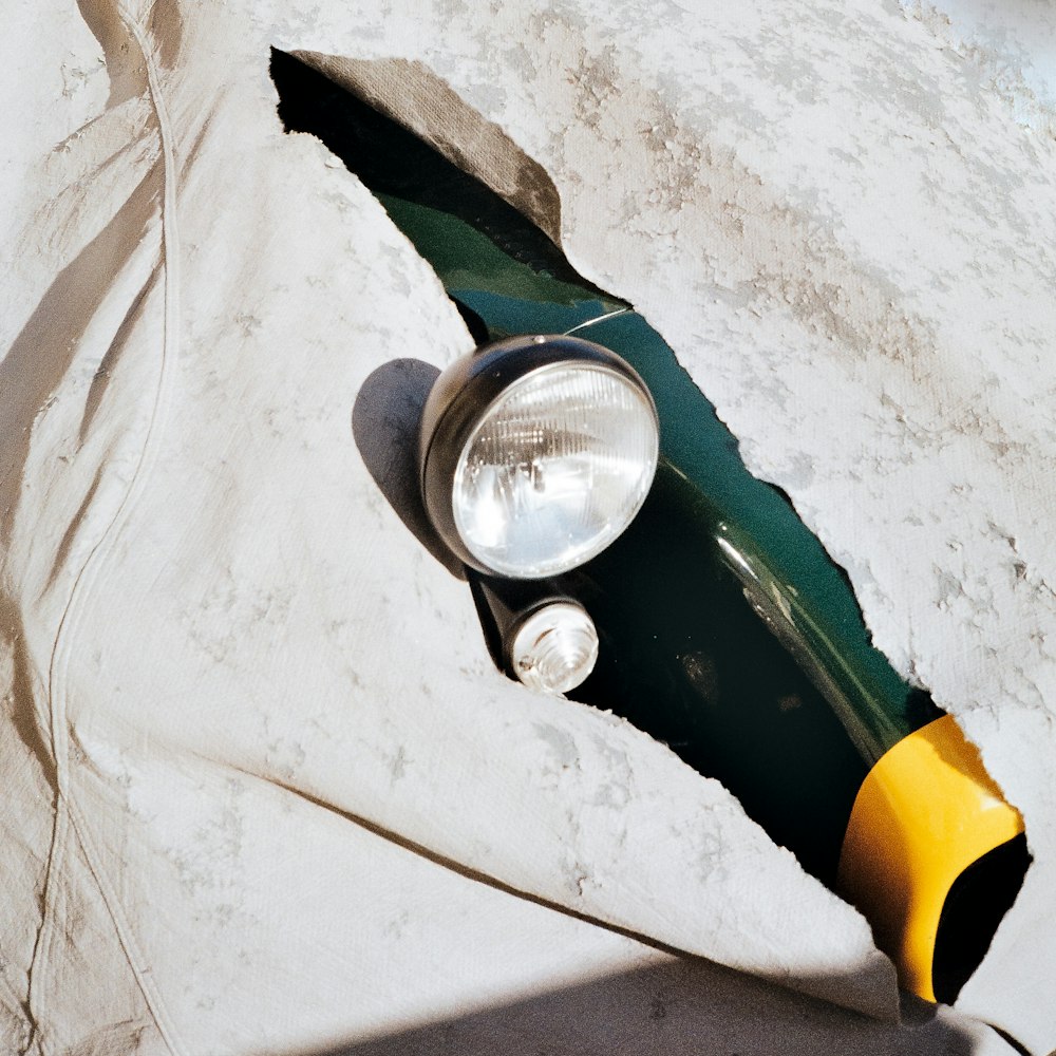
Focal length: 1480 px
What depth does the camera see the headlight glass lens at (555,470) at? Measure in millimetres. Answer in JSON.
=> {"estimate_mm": 1053}
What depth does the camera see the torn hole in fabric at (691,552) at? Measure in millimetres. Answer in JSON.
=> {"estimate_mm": 1145}
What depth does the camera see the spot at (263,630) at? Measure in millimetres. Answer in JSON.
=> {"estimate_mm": 1073}
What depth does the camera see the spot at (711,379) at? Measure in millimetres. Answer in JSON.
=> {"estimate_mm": 1218}
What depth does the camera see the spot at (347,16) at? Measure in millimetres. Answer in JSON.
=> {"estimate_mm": 1387}
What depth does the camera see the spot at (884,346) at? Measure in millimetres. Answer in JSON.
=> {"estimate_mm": 1211}
